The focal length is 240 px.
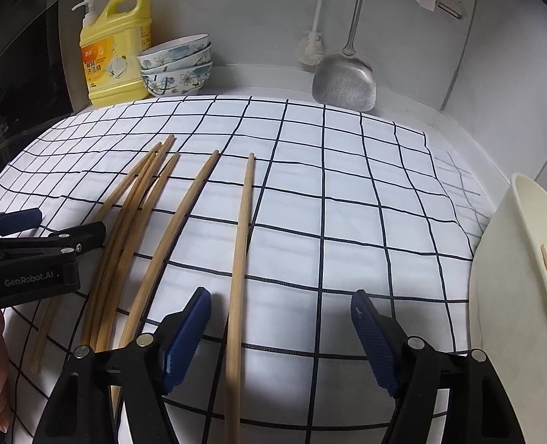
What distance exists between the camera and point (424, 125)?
0.36 metres

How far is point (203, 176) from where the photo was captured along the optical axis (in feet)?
0.61

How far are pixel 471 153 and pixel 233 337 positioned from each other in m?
0.42

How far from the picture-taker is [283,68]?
35.0cm

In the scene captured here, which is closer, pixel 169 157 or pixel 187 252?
pixel 187 252

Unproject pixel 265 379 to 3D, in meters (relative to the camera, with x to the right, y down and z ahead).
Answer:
(-0.004, 0.075, 0.095)

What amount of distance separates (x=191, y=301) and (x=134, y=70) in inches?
15.70

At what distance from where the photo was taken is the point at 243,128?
0.809 ft

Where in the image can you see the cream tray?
(510, 268)

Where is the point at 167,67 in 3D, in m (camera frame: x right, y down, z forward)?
(-0.149, -0.219, 0.254)

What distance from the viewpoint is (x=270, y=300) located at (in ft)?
0.41

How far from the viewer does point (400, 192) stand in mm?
197

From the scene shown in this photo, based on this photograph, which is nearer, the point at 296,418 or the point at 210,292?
the point at 296,418

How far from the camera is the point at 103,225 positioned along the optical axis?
136 millimetres

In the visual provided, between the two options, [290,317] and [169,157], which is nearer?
[290,317]

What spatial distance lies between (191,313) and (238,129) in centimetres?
21.0

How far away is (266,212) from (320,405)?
4.99 inches

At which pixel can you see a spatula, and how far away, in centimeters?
(345, 80), 27.5 centimeters

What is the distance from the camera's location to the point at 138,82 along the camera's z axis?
0.30 m
